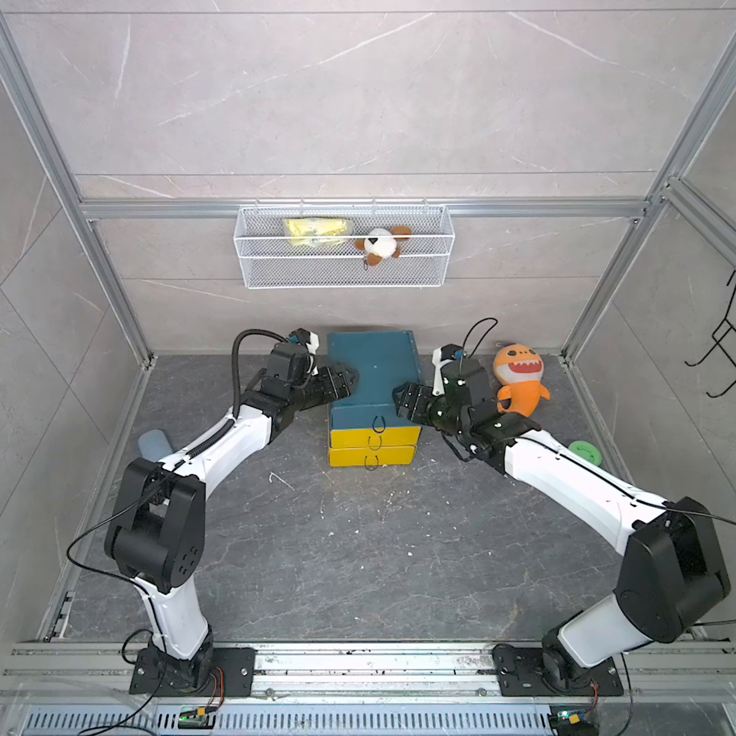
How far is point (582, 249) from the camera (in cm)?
103.1
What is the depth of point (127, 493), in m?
0.499
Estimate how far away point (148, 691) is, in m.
0.730
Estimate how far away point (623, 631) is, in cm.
53.0
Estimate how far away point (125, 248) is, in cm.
102.3
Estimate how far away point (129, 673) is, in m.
0.758
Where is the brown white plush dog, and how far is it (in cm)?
(379, 245), 86.5 cm
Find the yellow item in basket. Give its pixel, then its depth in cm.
(301, 232), 85.5 cm
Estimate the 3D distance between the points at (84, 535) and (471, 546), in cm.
70.9
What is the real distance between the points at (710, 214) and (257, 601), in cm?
106.7
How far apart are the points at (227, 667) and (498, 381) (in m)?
0.863
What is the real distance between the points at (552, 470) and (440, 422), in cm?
21.7
